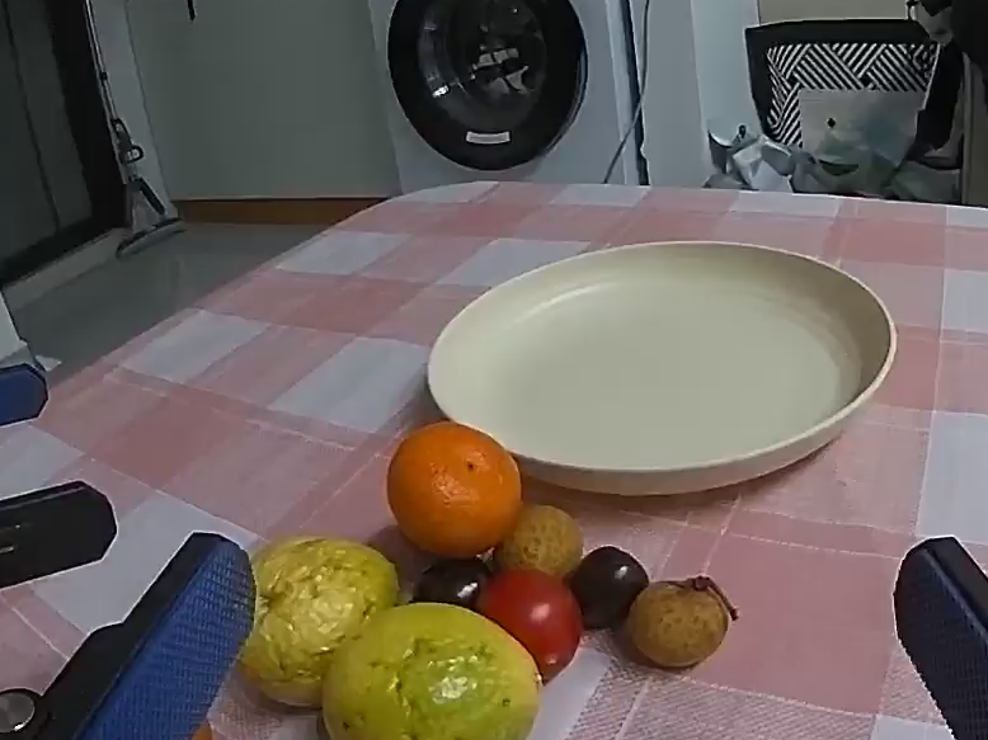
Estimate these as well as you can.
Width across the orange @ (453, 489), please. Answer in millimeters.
Approx. 44mm.
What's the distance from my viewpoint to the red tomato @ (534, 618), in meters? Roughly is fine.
Approx. 0.20m.
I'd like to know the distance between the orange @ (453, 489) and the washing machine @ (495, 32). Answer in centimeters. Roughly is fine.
Approx. 165cm.
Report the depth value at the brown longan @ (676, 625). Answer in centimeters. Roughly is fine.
Approx. 20cm.
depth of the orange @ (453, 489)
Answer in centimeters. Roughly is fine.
Approx. 22cm.
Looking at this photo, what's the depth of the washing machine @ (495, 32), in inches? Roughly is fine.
Approx. 67in.
